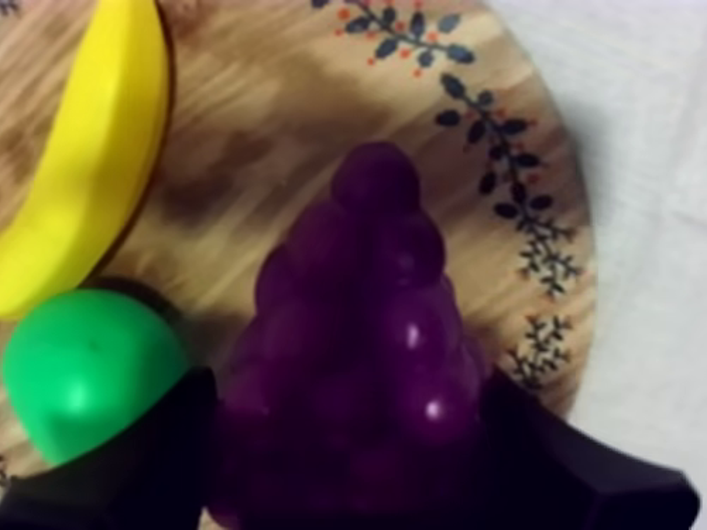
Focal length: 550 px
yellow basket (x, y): not visible
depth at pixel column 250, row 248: 19.2cm
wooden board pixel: column 263, row 114
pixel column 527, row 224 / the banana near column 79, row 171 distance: 14.3cm
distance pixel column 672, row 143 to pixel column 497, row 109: 7.1cm
